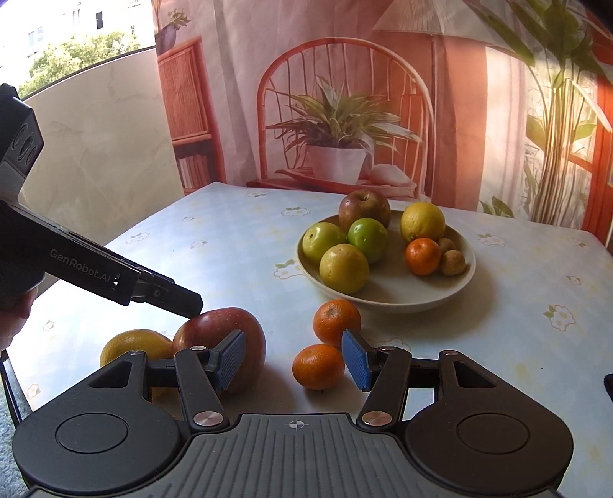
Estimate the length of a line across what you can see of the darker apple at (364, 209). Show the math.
True size ≈ 6.2 cm
Opposite edges: (338, 212), (390, 207)
Size in the image = √((390 − 338)² + (212 − 207)²) = 52 px
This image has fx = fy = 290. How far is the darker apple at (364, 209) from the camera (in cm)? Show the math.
Distance = focal length × true size / size in the image = 290 × 6.2 / 52 = 34.6 cm
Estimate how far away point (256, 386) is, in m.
0.197
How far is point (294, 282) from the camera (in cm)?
29.8
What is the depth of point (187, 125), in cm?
70.3
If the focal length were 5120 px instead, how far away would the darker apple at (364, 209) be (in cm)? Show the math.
Distance = focal length × true size / size in the image = 5120 × 6.2 / 52 = 610.5 cm
